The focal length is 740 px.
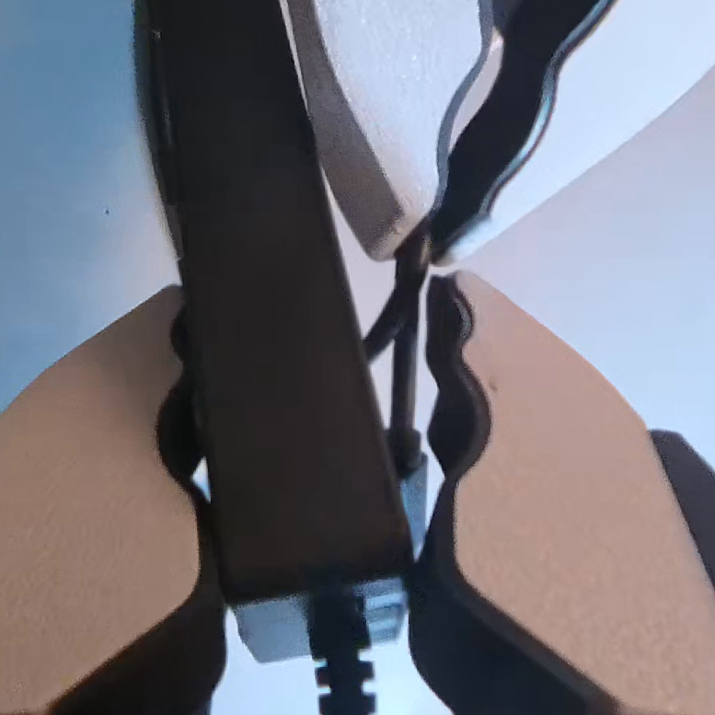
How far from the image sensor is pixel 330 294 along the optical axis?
0.094 metres

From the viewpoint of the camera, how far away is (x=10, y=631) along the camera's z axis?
0.222 feet

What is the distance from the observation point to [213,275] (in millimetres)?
95

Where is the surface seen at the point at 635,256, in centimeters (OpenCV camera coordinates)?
(11.5, -4.4, 31.6)

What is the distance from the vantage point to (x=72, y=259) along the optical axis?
0.614 ft

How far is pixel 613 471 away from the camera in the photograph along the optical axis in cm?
8.8

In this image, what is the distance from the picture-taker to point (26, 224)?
18.1cm

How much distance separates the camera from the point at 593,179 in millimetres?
299

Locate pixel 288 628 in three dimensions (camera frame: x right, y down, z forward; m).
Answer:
(-0.009, 0.032, 0.088)

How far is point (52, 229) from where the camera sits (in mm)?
184

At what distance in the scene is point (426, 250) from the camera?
0.126 metres

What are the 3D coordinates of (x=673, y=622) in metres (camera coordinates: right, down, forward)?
(0.029, 0.025, 0.072)
